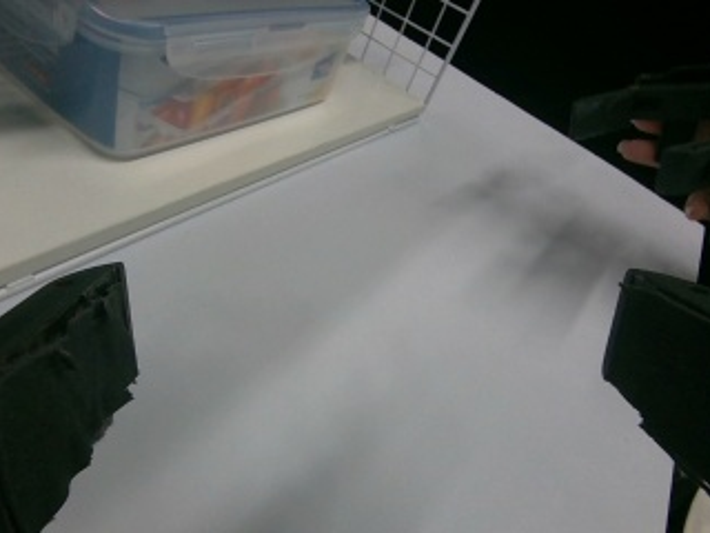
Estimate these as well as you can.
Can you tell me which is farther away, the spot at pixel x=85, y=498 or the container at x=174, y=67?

The container at x=174, y=67.

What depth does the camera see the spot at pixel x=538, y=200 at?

Approximately 39.4 centimetres.

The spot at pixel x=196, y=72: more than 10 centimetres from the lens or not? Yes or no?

Yes.

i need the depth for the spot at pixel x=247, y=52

Approximately 23.4 centimetres.

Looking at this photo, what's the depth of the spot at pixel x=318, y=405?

Approximately 18.7 centimetres.

